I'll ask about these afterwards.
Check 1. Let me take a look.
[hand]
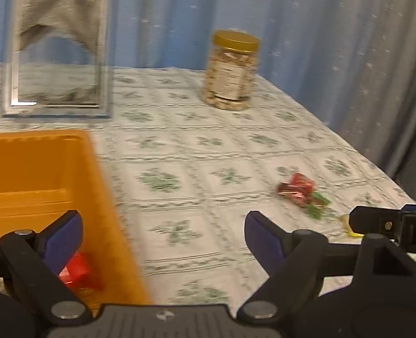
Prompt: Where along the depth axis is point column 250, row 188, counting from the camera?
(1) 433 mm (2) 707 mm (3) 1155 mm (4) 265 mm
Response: 1

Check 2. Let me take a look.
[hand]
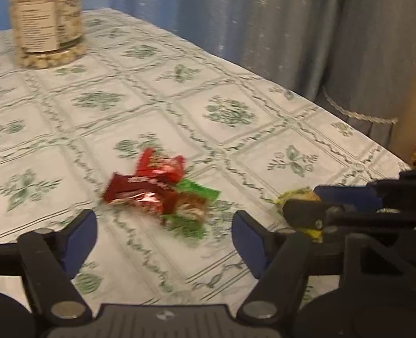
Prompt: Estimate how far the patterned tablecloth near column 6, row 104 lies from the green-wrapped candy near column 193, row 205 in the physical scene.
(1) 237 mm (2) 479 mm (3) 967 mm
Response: 1

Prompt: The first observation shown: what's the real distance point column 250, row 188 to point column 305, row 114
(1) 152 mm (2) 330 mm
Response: 2

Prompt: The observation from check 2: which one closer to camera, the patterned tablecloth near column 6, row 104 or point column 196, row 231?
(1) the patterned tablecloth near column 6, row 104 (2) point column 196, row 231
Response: 2

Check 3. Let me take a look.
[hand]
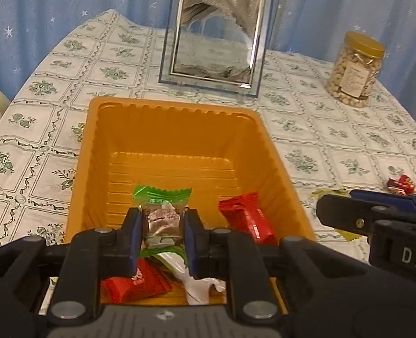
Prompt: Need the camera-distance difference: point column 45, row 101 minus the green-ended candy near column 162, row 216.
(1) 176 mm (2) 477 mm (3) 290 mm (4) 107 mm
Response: 3

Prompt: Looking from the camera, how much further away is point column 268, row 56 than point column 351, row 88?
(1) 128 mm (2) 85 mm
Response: 1

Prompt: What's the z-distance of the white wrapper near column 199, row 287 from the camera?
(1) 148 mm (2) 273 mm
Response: 2

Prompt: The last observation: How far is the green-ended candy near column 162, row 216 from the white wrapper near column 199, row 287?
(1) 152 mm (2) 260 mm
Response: 1

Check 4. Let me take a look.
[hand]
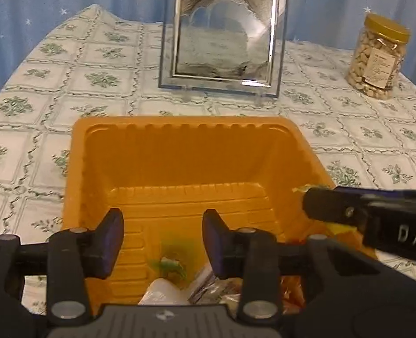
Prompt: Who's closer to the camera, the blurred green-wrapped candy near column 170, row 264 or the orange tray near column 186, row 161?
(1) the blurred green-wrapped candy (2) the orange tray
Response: 1

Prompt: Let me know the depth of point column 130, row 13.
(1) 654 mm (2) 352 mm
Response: 1

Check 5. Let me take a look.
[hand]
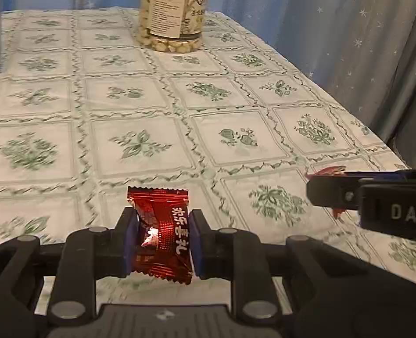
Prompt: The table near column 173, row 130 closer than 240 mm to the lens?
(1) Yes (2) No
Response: 2

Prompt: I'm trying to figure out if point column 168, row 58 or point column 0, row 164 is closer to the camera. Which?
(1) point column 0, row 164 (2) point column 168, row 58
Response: 1

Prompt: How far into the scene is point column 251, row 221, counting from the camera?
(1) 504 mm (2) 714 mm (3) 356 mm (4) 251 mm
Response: 4

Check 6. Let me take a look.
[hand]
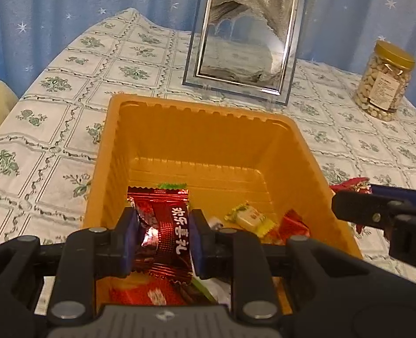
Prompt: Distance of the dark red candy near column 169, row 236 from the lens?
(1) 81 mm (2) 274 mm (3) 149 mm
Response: 3

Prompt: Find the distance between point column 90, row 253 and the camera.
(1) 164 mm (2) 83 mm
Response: 2

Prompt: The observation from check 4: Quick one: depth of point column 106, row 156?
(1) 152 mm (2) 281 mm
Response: 2

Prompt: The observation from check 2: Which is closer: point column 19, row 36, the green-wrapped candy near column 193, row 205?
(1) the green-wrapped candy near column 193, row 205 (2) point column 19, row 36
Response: 1

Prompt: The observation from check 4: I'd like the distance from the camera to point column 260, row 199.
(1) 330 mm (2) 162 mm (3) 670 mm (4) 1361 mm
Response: 1

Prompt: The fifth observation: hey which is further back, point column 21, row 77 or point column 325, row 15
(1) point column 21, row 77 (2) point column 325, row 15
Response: 2

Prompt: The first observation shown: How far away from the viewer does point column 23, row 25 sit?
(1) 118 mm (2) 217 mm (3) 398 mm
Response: 3

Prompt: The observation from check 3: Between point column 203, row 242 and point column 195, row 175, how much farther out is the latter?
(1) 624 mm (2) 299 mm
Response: 2

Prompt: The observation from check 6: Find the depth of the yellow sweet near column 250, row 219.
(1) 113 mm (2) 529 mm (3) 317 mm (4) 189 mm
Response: 3

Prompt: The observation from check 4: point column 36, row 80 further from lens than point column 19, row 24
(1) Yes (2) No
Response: 2

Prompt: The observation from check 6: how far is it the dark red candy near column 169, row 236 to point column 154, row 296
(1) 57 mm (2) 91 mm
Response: 2

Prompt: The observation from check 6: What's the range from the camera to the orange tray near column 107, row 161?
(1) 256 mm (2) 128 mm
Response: 1

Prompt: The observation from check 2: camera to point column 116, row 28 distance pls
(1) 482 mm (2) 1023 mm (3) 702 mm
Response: 1

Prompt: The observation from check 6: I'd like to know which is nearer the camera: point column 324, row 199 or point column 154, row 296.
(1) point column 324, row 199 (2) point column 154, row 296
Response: 2

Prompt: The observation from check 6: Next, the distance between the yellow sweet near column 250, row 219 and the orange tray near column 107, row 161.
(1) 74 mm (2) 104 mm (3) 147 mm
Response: 3

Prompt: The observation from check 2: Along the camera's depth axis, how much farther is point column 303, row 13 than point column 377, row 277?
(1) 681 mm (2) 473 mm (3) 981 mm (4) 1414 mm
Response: 3

